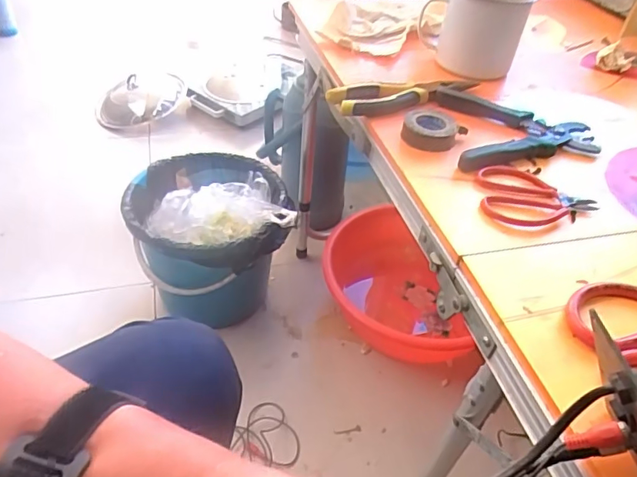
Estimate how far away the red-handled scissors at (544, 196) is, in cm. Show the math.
Edge pixels: (477, 172), (595, 210)
True span parallel to the image plane ~ 10.8 cm
Span in pixels = sqrt((595 - 477)**2 + (210 - 172)**2) = 124 px
Focal length ~ 500 px
Depth = focal length * true span / span in pixels = 500 * 10.8 / 124 = 43.5 cm
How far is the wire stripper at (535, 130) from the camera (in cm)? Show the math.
Edge pixels: (436, 102), (600, 147)
True span parallel to the image plane ~ 17.5 cm
Span in pixels = sqrt((600 - 436)**2 + (147 - 102)**2) = 170 px
Depth = focal length * true span / span in pixels = 500 * 17.5 / 170 = 51.5 cm
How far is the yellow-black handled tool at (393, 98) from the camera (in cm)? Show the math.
Edge pixels: (326, 90), (476, 85)
True span parallel to the image plane ~ 16.7 cm
Span in pixels = sqrt((476 - 326)**2 + (90 - 85)**2) = 150 px
Depth = focal length * true span / span in pixels = 500 * 16.7 / 150 = 55.7 cm
